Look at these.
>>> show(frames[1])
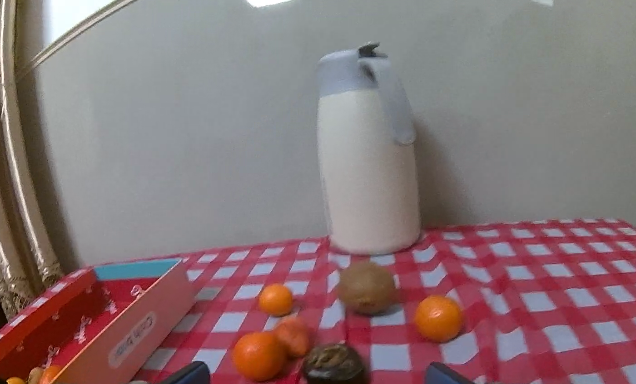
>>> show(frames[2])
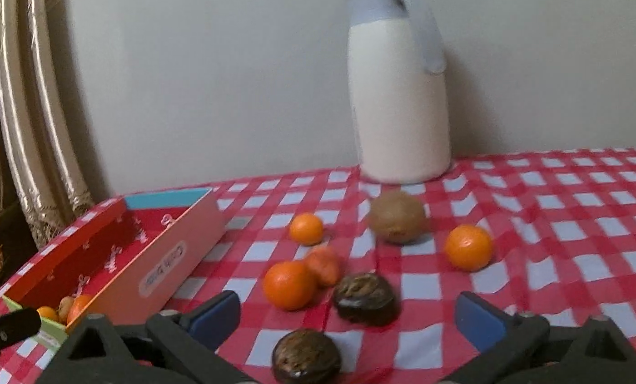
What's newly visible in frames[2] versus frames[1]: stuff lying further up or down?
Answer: down
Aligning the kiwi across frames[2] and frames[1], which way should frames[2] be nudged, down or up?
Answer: down
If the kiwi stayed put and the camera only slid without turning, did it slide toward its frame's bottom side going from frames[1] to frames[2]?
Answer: yes
